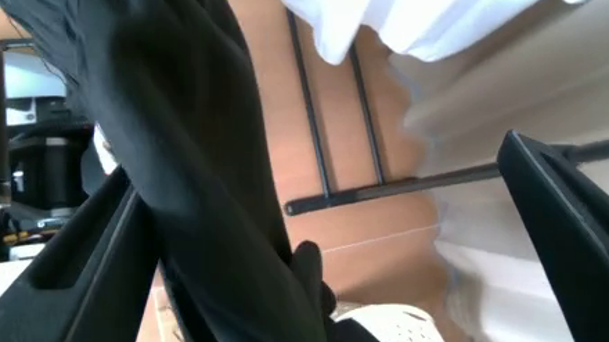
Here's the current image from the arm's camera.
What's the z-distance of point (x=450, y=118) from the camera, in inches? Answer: 48.2 in, roughly.
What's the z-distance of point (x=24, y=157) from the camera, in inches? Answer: 38.2 in, roughly.
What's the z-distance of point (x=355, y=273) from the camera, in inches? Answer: 50.7 in, roughly.
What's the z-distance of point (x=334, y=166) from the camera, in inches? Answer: 51.0 in, roughly.
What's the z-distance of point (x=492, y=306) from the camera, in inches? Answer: 45.6 in, roughly.
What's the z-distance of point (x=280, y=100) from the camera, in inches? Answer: 50.7 in, roughly.
